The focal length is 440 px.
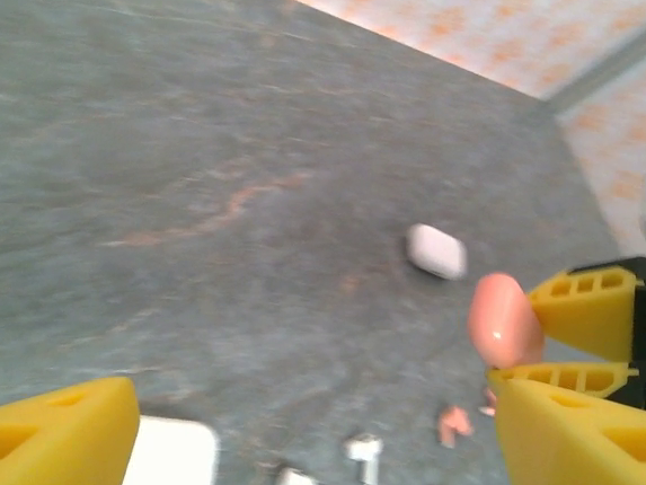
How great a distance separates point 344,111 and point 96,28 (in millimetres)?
238

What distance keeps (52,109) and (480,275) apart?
0.413 m

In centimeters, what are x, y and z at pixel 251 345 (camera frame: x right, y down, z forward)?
(-4.8, 7.0, 29.9)

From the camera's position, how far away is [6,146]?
0.862 feet

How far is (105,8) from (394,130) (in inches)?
11.94

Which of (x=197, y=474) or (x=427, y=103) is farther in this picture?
(x=427, y=103)

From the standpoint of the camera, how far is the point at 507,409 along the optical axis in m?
0.097

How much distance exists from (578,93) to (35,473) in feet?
3.060

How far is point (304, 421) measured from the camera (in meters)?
0.299

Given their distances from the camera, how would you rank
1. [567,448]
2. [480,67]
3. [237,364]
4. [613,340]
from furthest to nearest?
[480,67], [237,364], [613,340], [567,448]

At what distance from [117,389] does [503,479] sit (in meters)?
0.384

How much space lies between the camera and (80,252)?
263 millimetres

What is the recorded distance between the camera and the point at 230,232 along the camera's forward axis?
326 mm

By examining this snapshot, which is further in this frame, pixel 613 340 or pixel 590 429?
pixel 613 340

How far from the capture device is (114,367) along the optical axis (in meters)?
0.248

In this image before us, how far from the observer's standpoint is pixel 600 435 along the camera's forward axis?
72mm

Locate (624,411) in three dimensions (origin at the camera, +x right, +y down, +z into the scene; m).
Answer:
(0.053, 0.030, 0.079)

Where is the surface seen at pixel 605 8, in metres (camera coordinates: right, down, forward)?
(0.419, -0.346, 0.657)

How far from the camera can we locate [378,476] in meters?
0.311

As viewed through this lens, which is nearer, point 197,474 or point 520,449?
point 520,449

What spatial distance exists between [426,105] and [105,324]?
45.8cm

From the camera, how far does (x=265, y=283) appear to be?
1.066 ft

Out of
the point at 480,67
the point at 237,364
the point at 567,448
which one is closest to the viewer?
the point at 567,448
